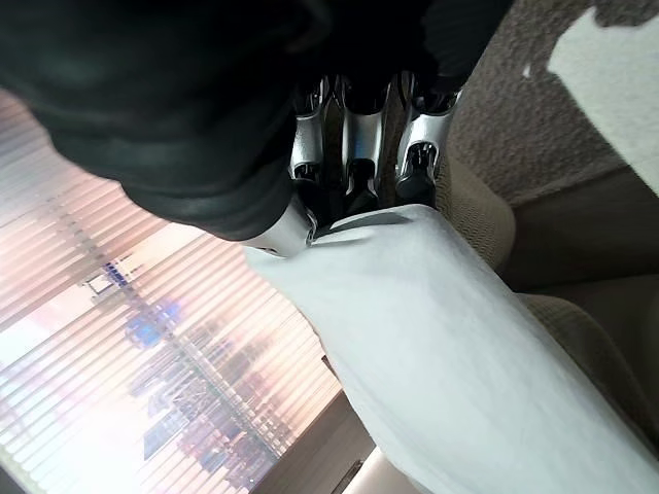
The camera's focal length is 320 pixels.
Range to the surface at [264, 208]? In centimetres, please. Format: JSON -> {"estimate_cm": 7.8}
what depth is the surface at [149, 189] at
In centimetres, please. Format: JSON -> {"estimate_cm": 6.4}
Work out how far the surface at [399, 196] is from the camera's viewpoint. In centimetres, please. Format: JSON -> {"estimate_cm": 11.7}
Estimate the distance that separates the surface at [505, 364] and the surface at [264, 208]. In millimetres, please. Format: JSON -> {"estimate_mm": 84}
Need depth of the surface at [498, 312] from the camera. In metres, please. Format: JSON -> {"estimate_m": 0.096}
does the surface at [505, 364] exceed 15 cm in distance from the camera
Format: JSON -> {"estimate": false}
